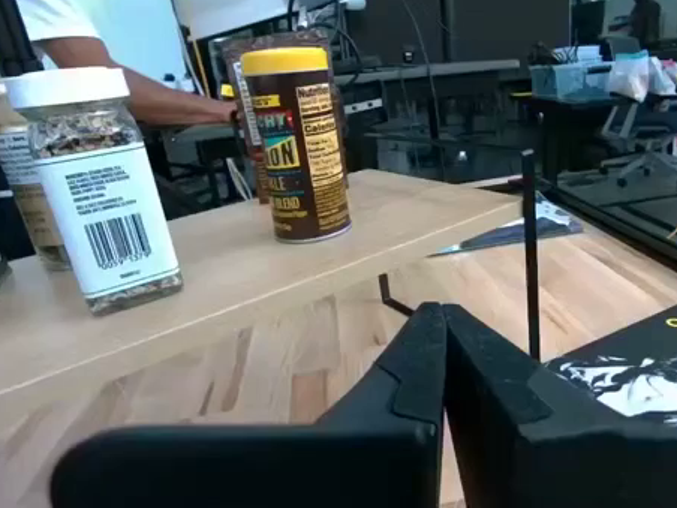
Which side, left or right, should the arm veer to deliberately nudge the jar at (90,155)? left
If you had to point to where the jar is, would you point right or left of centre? left
